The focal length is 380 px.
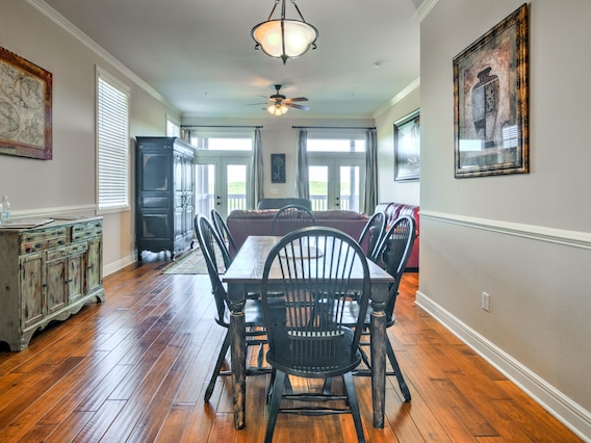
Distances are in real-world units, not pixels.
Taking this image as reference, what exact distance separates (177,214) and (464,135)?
15.9 feet

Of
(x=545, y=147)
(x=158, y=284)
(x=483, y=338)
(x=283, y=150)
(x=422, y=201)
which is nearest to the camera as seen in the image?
(x=545, y=147)

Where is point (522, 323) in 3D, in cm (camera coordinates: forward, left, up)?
(225, -133, -60)

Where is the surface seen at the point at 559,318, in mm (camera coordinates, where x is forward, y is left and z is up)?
(1961, -1343, -495)

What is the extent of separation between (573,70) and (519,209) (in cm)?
79

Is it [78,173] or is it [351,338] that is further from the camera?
[78,173]

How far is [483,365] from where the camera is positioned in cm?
252

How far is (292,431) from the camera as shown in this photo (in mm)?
1806

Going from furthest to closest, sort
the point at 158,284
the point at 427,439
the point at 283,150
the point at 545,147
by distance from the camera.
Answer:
the point at 283,150 → the point at 158,284 → the point at 545,147 → the point at 427,439

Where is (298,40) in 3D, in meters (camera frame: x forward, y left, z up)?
(2.81, -0.02, 1.34)

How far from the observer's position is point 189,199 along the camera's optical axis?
732 centimetres

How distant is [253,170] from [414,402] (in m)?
7.27

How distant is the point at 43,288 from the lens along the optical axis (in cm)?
292

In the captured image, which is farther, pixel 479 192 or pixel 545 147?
pixel 479 192

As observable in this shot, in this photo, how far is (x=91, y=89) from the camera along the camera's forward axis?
4.63 m

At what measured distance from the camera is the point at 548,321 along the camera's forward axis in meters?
2.03

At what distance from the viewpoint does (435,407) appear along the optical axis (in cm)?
202

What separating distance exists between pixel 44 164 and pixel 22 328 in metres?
1.76

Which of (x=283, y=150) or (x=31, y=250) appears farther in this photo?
(x=283, y=150)

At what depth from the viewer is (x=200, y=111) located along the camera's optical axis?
27.9ft

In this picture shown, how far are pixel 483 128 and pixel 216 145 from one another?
7157 millimetres

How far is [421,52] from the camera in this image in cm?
389

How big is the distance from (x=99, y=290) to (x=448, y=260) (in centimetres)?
334
